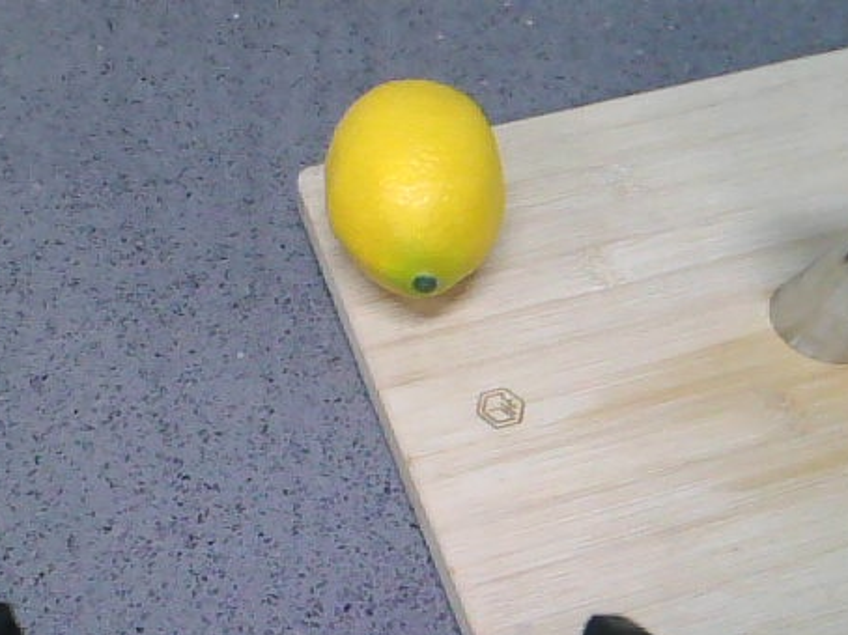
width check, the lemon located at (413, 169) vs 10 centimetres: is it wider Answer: no
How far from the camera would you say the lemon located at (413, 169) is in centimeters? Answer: about 31.1 centimetres
